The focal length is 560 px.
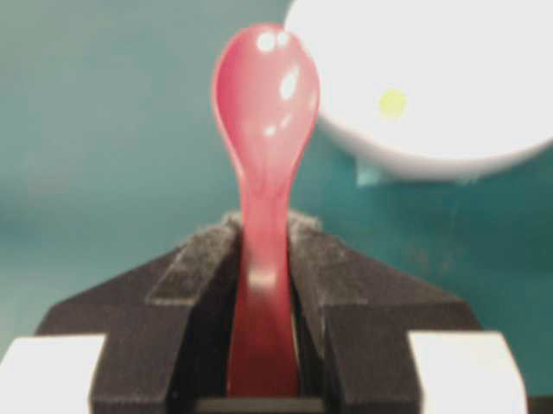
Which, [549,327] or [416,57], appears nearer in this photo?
[549,327]

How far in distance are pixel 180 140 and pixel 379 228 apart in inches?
5.17

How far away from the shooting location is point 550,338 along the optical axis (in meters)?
0.256

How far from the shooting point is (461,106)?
32.2cm

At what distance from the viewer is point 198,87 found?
0.363 metres

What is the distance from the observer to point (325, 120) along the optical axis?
258mm

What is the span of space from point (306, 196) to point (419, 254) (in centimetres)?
6.8

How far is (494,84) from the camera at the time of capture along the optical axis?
32.3 centimetres

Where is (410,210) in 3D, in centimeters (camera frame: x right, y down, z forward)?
(7.4, -0.3, 30.0)

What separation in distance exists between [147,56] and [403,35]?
17.2 centimetres

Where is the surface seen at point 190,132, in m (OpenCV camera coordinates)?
(-0.050, -0.050, 0.341)

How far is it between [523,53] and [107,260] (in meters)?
0.255

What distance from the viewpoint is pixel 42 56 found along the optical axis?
0.390 m

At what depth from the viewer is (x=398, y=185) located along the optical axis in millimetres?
310

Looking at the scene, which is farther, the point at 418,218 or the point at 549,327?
the point at 418,218

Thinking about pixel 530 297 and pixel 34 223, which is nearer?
pixel 530 297

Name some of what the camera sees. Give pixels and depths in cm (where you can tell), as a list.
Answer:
- bowl [449,78]: 33.2 cm
- block [393,103]: 31.4 cm
- spoon [263,112]

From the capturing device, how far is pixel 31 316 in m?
0.277
